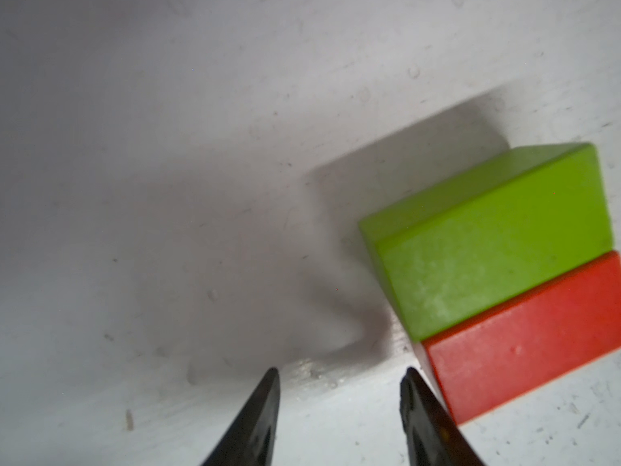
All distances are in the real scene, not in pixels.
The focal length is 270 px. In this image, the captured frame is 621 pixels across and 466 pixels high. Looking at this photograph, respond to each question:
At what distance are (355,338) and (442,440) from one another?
4.4 cm

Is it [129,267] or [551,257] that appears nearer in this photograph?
[551,257]

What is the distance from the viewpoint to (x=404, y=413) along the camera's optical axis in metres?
0.091

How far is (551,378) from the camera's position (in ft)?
0.242

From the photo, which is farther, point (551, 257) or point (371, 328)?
point (371, 328)

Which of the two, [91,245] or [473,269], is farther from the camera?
[91,245]

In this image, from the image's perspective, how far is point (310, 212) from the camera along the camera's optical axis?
9.3 cm

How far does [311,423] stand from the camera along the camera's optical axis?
11.1 cm

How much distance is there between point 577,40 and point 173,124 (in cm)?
13.1

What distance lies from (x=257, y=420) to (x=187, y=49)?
0.324 ft

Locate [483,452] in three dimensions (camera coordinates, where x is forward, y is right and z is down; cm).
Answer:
(11.4, 7.6, 9.0)

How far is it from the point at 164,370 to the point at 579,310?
13.6 centimetres

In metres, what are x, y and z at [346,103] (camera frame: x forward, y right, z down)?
(0.084, 0.012, -0.038)

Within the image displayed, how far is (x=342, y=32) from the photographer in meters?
0.080

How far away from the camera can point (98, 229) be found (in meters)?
0.096

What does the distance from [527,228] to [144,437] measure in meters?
0.147

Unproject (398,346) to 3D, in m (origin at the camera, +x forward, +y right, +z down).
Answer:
(0.104, 0.035, 0.041)

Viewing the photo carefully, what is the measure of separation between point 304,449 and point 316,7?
0.487ft

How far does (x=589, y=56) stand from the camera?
79 mm

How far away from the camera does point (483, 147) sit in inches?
3.37

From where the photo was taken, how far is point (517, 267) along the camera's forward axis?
67 millimetres
